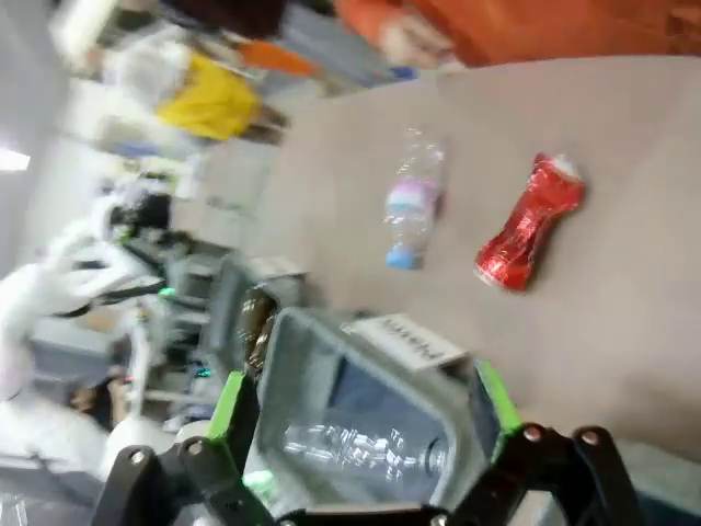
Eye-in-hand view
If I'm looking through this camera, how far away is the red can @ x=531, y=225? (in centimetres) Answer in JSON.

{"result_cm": 31.4}

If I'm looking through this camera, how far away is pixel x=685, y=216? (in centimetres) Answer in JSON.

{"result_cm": 23.3}

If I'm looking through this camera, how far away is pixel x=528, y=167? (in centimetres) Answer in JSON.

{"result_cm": 36.9}

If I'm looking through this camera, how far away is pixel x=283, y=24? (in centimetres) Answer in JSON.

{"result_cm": 158.7}

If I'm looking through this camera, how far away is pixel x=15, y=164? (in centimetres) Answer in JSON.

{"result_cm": 304.3}

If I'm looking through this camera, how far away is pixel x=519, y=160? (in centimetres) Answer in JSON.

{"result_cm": 38.0}

